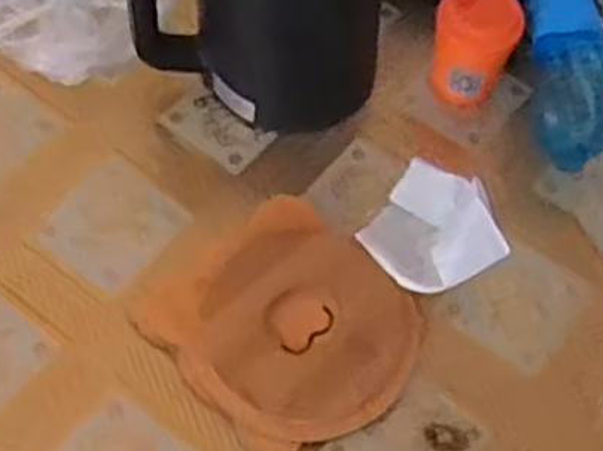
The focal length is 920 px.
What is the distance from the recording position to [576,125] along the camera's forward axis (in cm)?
59.7

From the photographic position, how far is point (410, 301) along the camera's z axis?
1.897ft

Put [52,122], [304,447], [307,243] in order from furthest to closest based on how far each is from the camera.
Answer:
[52,122], [307,243], [304,447]

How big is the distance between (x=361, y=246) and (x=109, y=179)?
172mm

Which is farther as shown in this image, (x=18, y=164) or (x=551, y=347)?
(x=18, y=164)

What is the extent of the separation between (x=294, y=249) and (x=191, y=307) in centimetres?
7.7

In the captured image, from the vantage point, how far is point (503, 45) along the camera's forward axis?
62.4cm

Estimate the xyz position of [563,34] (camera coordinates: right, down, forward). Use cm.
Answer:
(17.8, -12.9, 62.0)

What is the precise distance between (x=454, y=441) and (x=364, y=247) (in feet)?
0.445

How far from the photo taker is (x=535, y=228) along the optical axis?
63.5cm

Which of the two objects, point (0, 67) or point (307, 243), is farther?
point (0, 67)

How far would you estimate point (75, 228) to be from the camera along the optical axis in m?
0.598

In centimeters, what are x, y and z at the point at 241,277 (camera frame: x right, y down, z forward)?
(-3.9, 3.4, 59.5)

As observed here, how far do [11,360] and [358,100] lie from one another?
304 mm

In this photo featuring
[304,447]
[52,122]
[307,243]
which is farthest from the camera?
[52,122]

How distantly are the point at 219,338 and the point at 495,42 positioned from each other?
0.272 meters

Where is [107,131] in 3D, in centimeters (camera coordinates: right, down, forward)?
(-14.0, -6.8, 66.8)

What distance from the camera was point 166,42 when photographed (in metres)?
0.643

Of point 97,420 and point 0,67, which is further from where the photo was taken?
point 0,67

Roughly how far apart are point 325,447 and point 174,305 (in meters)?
0.131

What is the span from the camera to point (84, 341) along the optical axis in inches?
22.90

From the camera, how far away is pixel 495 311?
0.598m

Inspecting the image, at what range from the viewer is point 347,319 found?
57.6 centimetres
